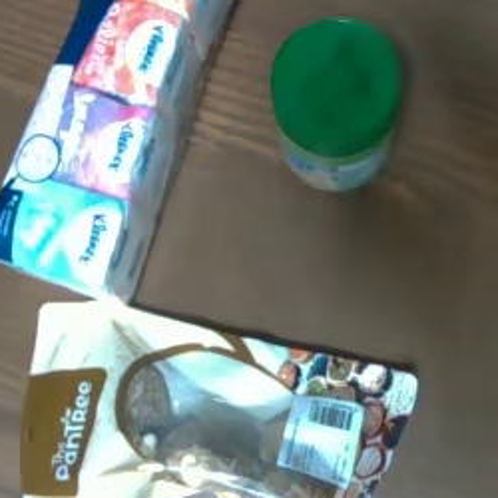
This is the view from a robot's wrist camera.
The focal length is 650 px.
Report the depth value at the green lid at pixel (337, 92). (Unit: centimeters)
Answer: 32.4cm.
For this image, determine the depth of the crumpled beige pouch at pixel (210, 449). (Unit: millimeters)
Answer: 334mm.
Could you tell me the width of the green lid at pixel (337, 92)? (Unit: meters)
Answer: 0.064m.
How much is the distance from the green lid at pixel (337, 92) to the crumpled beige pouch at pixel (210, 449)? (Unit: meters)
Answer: 0.193m.
